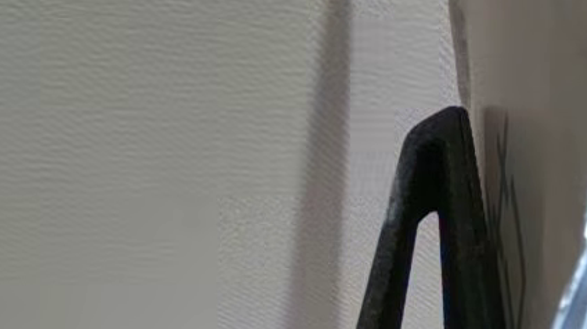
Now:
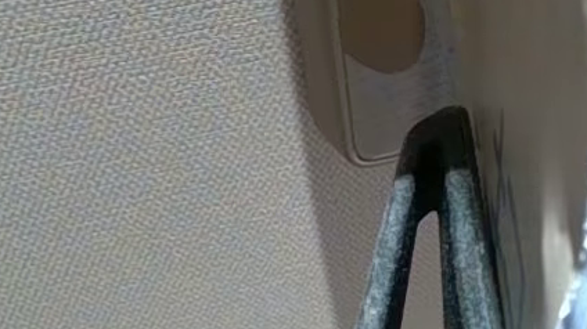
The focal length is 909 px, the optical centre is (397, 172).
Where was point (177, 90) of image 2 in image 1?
out of view
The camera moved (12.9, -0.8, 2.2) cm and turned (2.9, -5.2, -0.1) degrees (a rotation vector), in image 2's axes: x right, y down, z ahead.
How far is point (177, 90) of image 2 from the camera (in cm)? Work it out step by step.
In image 1: out of view, so can't triangulate
Depth ≈ 18.4 cm
